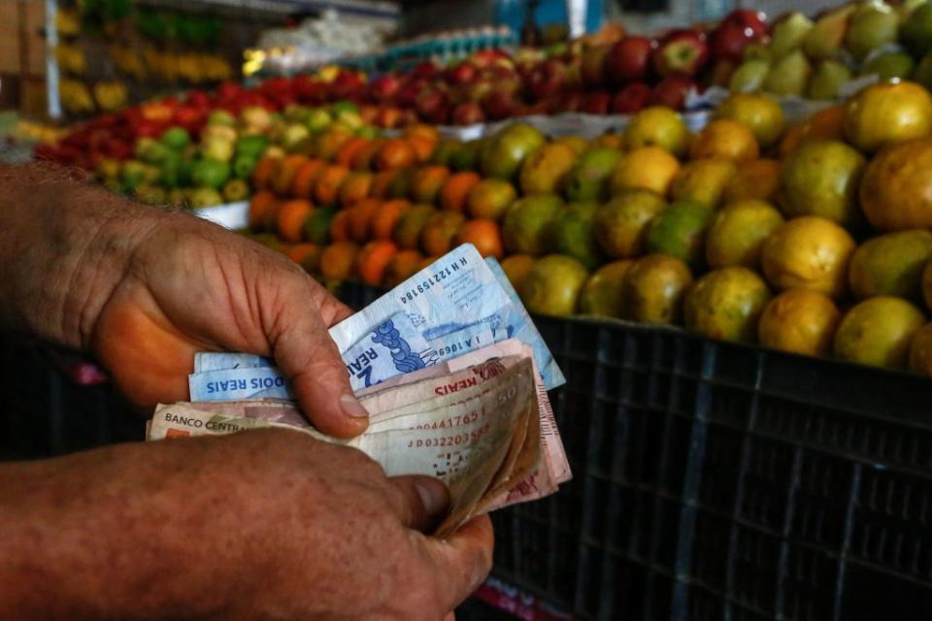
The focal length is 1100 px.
Operator: Measure the width of the yellow fruit at (809, 256) from the image. Use a full sentence.
Robot: A grasp on the yellow fruit at (809, 256) requires a jaw opening of about 7.9 centimetres.
Operator: Not the length, the width: how wide is the orange at (799, 323)? Use a full sentence.
Robot: The orange at (799, 323) measures 7.0 centimetres across.
Operator: Judging by the image, how wide do you think the red apple at (681, 53) is? Use a full sentence.
Robot: Edge to edge, the red apple at (681, 53) spans 7.8 centimetres.
Operator: Tell me how far into the scene the orange at (799, 323) sits, measured from the camera. Use a full sentence.
Robot: Along the camera's viewing axis, the orange at (799, 323) is 94.1 centimetres out.
